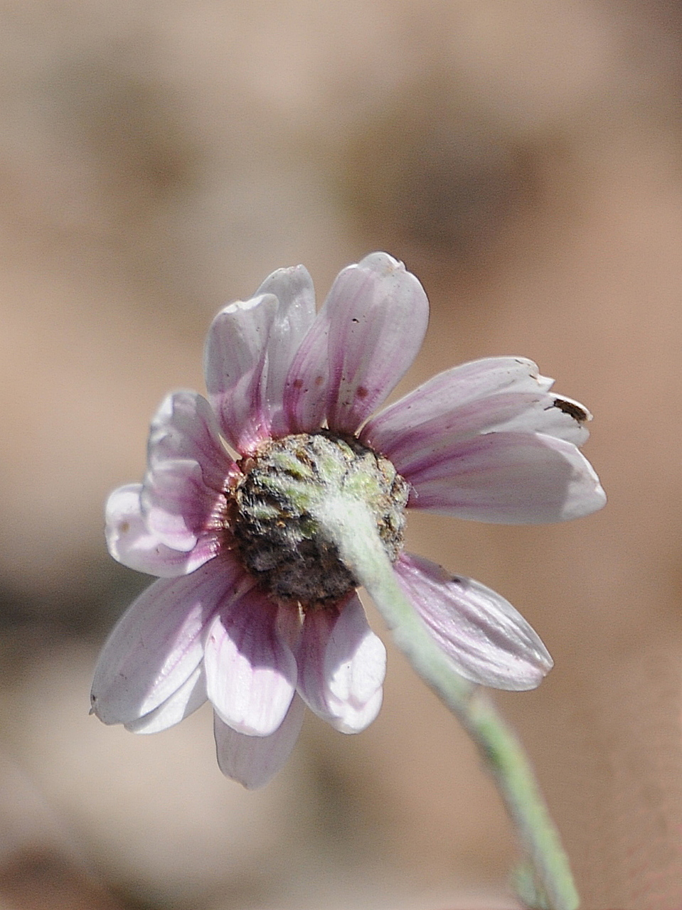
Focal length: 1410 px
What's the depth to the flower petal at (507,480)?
~82 millimeters
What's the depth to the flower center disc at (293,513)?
~78 millimeters
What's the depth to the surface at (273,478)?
~80 millimeters
